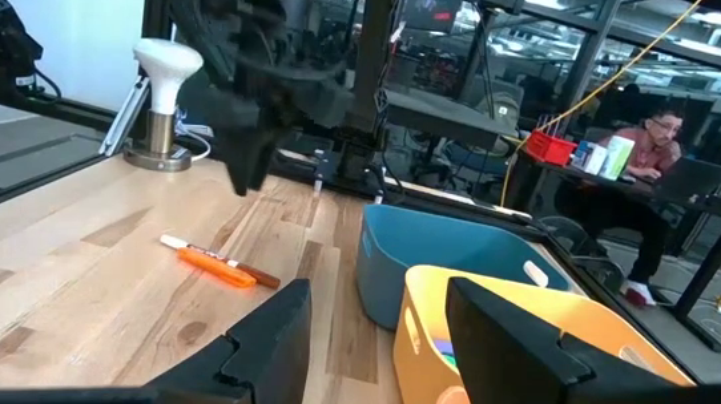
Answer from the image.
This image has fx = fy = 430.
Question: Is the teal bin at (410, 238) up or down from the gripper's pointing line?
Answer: down

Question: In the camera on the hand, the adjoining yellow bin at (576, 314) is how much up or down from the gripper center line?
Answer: down by 160 millimeters

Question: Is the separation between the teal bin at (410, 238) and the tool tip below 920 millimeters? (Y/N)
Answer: Y

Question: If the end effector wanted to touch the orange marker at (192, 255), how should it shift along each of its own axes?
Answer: left by 157 millimeters, down by 129 millimeters, forward by 299 millimeters

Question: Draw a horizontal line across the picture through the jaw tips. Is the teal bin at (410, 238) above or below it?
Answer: above

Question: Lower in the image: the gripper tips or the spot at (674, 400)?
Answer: the spot at (674, 400)

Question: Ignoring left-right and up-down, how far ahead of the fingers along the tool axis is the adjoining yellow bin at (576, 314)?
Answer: 242 millimeters

